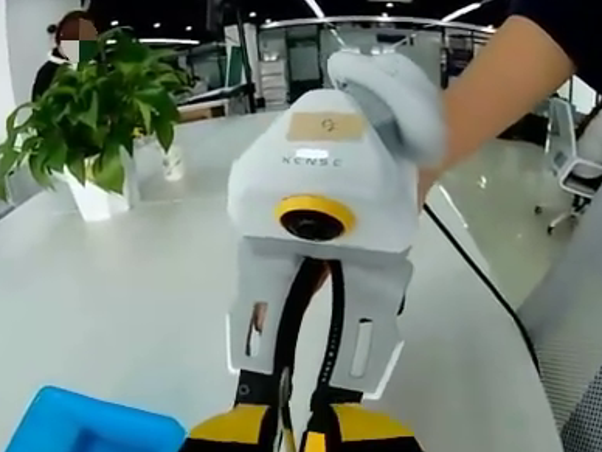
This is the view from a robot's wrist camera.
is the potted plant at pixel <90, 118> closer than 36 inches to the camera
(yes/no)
Yes

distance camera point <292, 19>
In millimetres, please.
4940 millimetres

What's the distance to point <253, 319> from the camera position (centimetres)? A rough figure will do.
15 centimetres

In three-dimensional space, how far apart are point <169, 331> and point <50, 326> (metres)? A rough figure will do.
0.17 metres

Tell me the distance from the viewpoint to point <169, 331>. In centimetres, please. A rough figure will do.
28 centimetres

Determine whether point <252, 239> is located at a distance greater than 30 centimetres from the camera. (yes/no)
No

